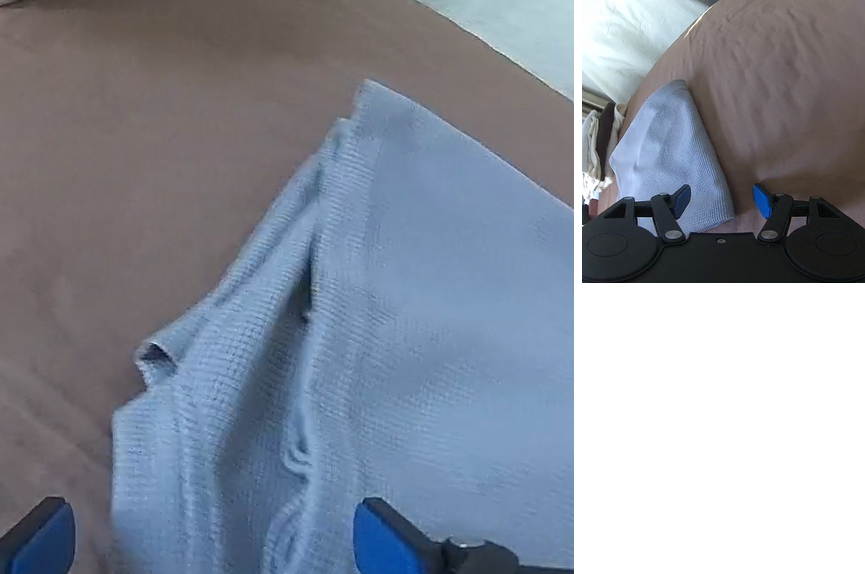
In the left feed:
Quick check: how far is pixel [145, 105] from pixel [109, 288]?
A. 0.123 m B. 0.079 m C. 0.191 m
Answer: A
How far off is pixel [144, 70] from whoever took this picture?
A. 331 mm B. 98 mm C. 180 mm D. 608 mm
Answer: A
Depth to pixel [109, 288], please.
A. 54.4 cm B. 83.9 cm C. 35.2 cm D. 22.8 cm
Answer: D
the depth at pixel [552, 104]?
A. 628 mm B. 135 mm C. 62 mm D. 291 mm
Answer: A
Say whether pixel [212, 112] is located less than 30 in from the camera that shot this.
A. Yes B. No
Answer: A
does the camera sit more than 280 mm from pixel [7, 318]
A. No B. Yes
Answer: A
